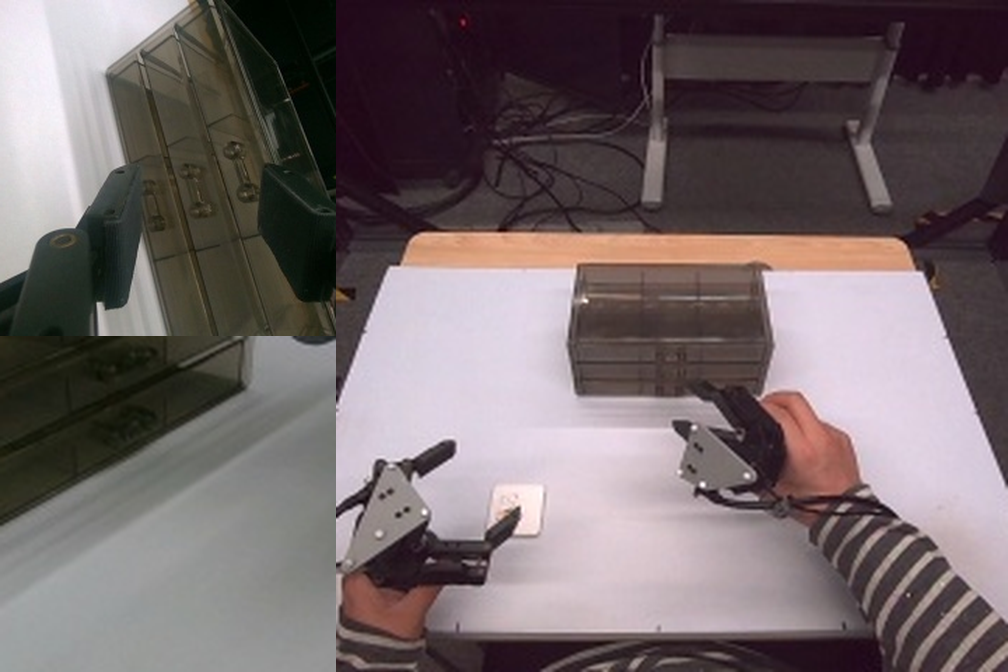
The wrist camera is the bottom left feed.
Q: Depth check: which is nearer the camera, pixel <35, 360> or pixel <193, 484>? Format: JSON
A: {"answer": "pixel <35, 360>"}
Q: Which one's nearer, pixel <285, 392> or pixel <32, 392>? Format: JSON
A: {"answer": "pixel <32, 392>"}
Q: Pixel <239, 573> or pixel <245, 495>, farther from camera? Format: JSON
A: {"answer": "pixel <245, 495>"}
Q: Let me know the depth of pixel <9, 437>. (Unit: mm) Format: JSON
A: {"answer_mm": 284}
